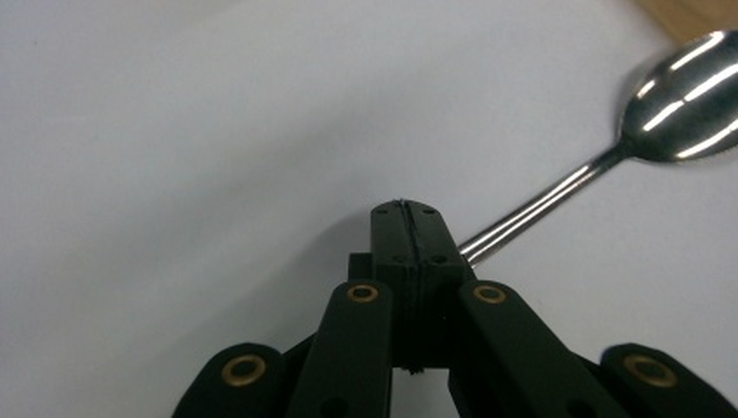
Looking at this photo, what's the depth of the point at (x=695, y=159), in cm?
12.5 cm
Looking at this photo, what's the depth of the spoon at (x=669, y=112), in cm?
12.8 cm
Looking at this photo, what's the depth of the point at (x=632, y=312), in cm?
11.2 cm
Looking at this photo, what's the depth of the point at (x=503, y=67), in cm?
13.4 cm
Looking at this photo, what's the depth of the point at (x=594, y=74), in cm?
13.4 cm
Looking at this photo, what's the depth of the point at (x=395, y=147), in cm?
12.5 cm
